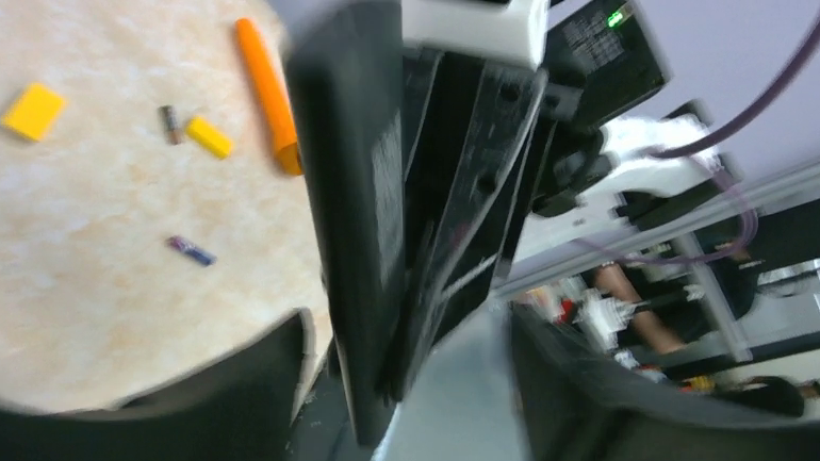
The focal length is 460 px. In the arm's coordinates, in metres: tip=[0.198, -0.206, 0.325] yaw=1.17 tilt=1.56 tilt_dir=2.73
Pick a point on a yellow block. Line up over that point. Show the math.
Yellow block: at (36, 109)
Spot straight below the gripper: (412, 316)
Offset right in the image ≈ -0.138 m
Offset up in the image ≈ 0.246 m
Image right, in the arm's axes = (cos(yaw), sin(yaw)) = (cos(1.17), sin(1.17)) = (0.390, 0.921)
Image up, in the arm's axes = (-sin(yaw), cos(yaw)) = (-0.921, 0.390)
Move = offset right · image right + offset up · image up = -0.138 · (0.390, 0.921) + 0.246 · (-0.921, 0.390) = (-0.280, -0.031) m
New position = tip + move = (0.198, -0.206) + (-0.280, -0.031) = (-0.082, -0.237) m
Distance to move = √((-0.280)² + (-0.031)²) = 0.282 m
Lined up to begin with (within 0.02 m)? 0.282 ≥ 0.02, so no
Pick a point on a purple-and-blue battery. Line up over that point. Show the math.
Purple-and-blue battery: at (177, 242)
Spot straight below the gripper: (412, 316)
Offset right in the image ≈ 0.006 m, after correcting for the viewing angle (in raw pixels, the point is left of the landing spot)
Offset up in the image ≈ 0.207 m
Image right, in the arm's axes = (cos(yaw), sin(yaw)) = (cos(1.17), sin(1.17)) = (0.390, 0.921)
Image up, in the arm's axes = (-sin(yaw), cos(yaw)) = (-0.921, 0.390)
Move = offset right · image right + offset up · image up = 0.006 · (0.390, 0.921) + 0.207 · (-0.921, 0.390) = (-0.188, 0.086) m
New position = tip + move = (0.198, -0.206) + (-0.188, 0.086) = (0.010, -0.120) m
Distance to move = √((-0.188)² + 0.086²) = 0.207 m
Lined up to begin with (within 0.02 m)? 0.207 ≥ 0.02, so no
